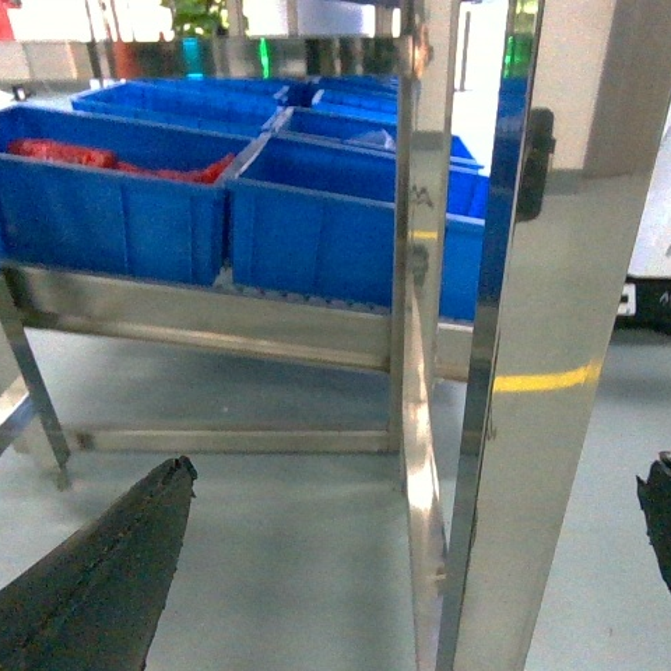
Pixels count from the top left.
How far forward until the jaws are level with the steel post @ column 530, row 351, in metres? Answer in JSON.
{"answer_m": 0.086}
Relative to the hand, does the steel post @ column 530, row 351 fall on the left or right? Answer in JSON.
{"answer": "right"}
